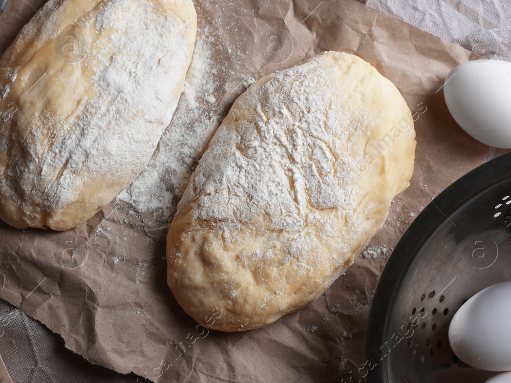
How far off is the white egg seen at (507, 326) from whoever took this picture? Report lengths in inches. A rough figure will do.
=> About 11 in
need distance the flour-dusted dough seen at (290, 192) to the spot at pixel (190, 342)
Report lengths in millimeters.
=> About 100 mm
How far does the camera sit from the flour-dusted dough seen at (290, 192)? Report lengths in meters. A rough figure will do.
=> About 0.32 m
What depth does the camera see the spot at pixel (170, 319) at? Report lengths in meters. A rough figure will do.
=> About 0.34 m
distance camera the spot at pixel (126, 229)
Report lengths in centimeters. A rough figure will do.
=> About 35 cm
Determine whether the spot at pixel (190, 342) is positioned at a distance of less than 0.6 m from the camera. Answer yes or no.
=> Yes
